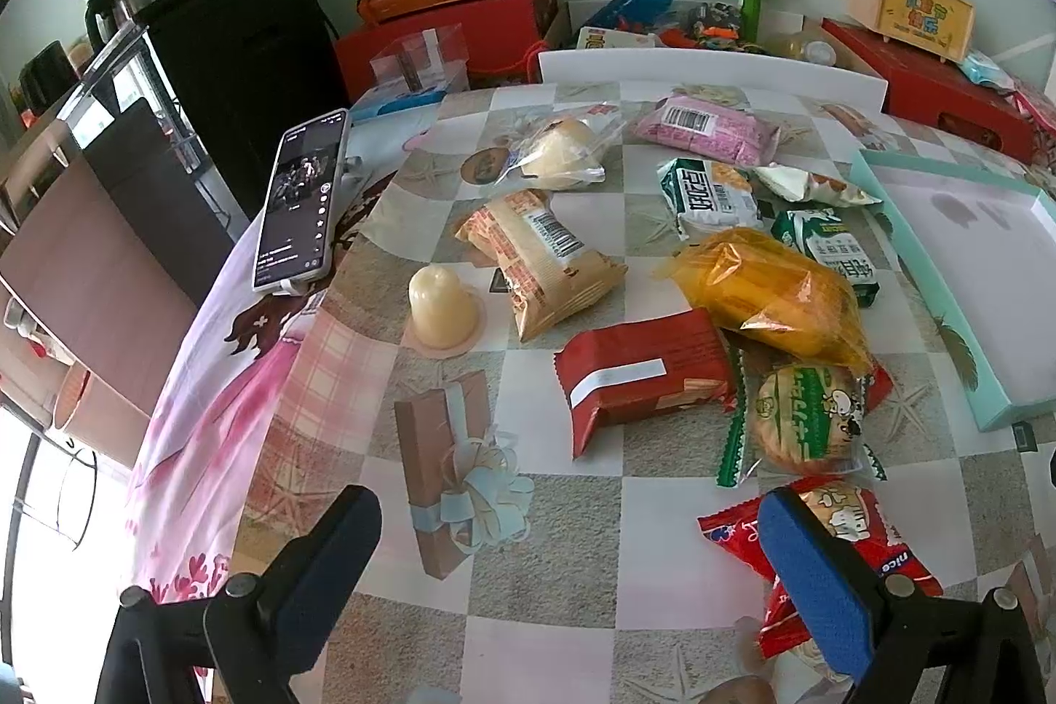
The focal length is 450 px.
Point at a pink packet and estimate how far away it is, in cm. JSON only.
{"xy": [683, 122], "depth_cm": 29.5}
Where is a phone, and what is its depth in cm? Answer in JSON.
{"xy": [299, 218], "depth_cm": 28.9}
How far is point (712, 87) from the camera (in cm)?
36.7
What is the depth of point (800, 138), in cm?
32.3
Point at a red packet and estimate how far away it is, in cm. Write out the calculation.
Position in the image: (626, 372)
Edges: (566, 398), (725, 349)
Apparent span = √((725 - 566)² + (398 - 349)²) = 166 px
True span ≈ 7.5 cm
Depth = focal length × true span / apparent span = 450 × 7.5 / 166 = 20.3 cm
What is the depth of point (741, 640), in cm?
14.7
